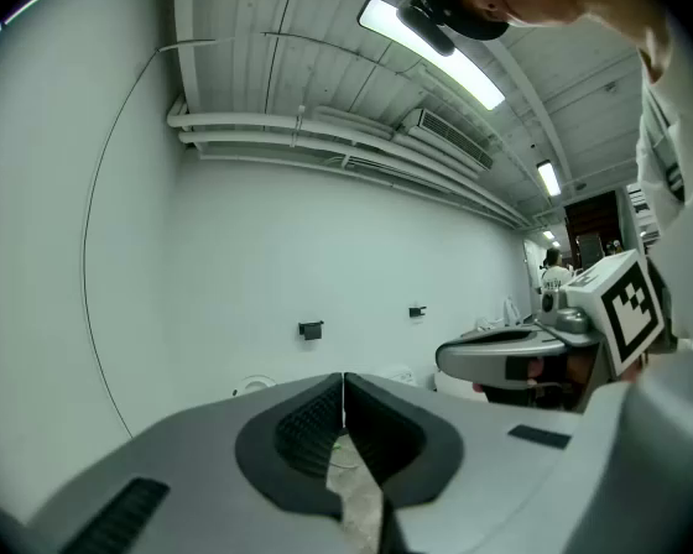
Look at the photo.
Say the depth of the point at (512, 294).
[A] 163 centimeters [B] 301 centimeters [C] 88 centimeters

B

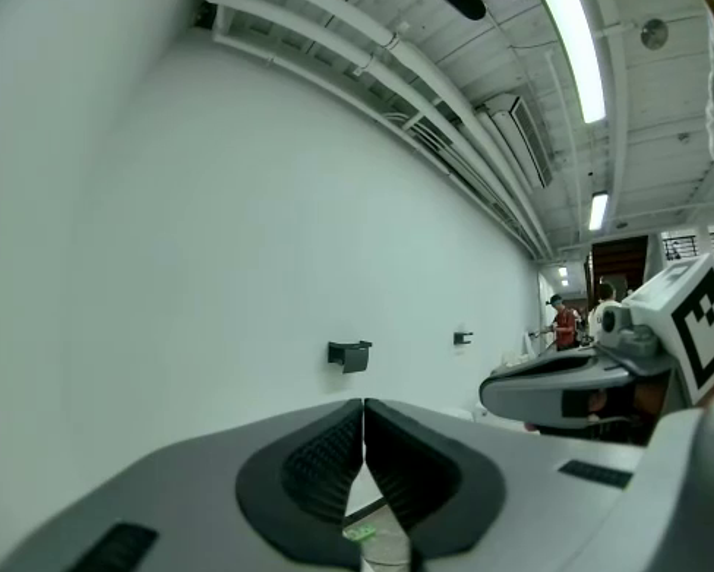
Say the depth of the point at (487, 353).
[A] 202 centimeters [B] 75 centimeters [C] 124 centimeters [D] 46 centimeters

A

